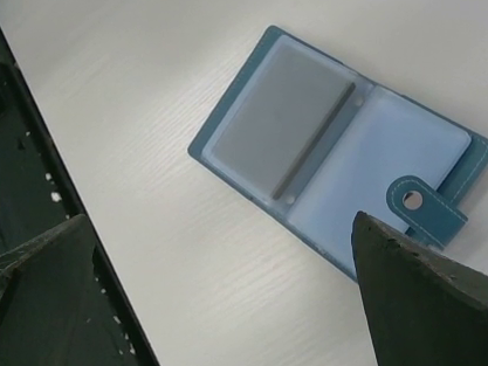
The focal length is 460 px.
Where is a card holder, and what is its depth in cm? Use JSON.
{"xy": [341, 149], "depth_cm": 27.1}
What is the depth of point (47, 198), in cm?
35.7
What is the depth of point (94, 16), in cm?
37.1
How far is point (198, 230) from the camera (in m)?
0.307
